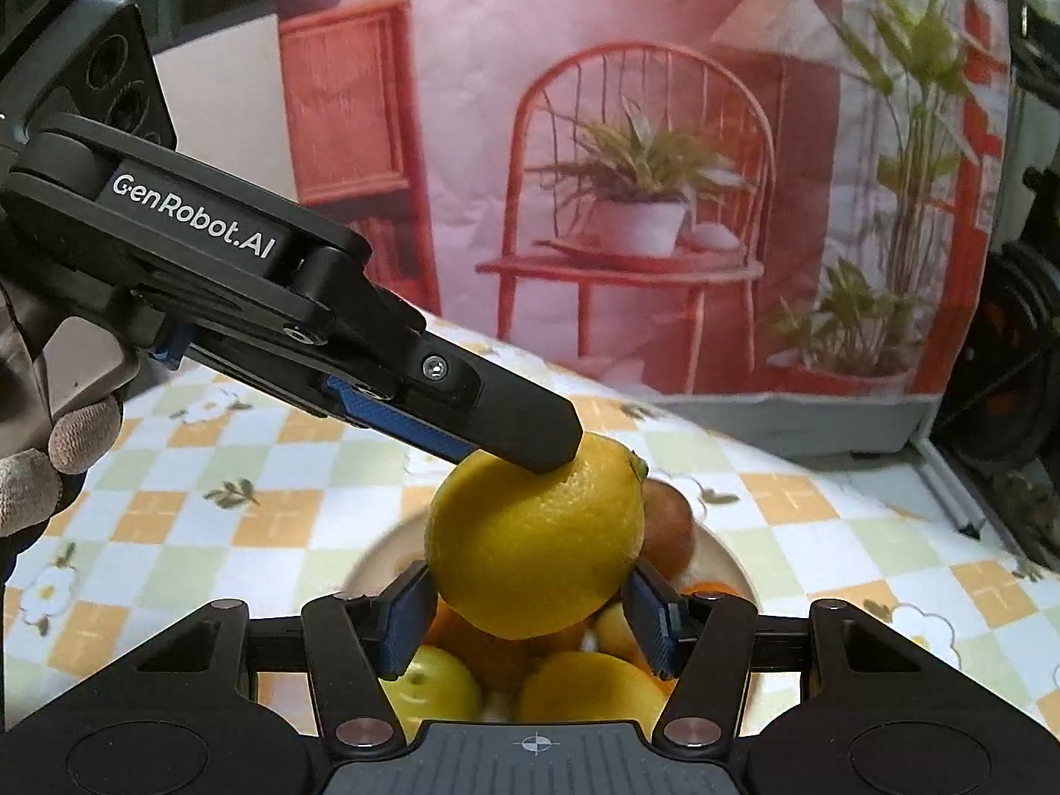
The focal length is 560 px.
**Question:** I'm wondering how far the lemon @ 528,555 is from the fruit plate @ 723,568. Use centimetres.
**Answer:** Roughly 16.9 cm

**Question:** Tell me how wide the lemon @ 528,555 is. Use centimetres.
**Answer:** Roughly 5.1 cm

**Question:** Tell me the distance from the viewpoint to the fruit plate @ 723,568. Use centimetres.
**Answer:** Roughly 25.3 cm

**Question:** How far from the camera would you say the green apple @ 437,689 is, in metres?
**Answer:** Roughly 0.186 m

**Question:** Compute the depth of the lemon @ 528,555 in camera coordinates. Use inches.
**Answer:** Roughly 4.6 in

